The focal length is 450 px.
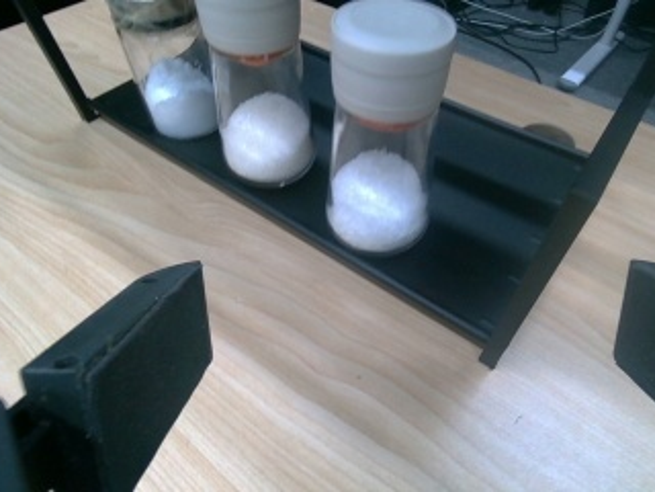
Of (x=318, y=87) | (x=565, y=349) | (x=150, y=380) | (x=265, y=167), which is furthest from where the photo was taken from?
(x=318, y=87)

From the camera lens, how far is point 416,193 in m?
0.26

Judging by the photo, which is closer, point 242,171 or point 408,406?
point 408,406

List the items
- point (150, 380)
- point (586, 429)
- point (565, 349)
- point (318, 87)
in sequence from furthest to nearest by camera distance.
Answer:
point (318, 87), point (565, 349), point (586, 429), point (150, 380)

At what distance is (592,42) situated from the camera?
1.91m

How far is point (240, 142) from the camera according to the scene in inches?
11.91

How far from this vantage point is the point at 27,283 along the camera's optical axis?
30.0 cm

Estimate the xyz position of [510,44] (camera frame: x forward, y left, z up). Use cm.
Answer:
(192.3, -82.2, 90.6)

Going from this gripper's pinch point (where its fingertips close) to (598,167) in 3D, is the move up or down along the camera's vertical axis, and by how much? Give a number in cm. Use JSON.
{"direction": "up", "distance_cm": 3.4}

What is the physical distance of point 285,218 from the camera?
31.2cm

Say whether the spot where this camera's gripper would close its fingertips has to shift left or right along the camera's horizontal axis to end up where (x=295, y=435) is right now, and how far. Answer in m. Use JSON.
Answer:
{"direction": "left", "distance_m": 0.035}

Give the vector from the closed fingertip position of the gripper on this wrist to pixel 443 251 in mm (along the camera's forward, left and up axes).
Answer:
(177, -57, 3)

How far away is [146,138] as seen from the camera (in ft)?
1.21

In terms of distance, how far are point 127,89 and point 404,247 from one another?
0.989 feet

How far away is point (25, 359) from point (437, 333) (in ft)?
0.78

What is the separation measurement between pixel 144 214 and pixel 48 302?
0.08 meters

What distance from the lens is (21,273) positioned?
30.6 centimetres

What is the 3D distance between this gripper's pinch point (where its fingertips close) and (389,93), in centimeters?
11.5

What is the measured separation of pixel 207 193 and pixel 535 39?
2107 millimetres

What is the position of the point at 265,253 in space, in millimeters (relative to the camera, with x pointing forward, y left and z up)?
(309, 42, -5)

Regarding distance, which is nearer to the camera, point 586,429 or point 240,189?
point 586,429

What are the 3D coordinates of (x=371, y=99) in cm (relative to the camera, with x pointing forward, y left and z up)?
(20.3, -2.0, 6.7)

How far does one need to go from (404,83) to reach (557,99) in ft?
1.05

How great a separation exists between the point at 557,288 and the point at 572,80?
175.2 centimetres

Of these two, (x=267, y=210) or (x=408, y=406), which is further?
(x=267, y=210)

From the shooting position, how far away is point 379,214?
0.849 feet

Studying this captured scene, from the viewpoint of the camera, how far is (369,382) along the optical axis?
0.807 ft
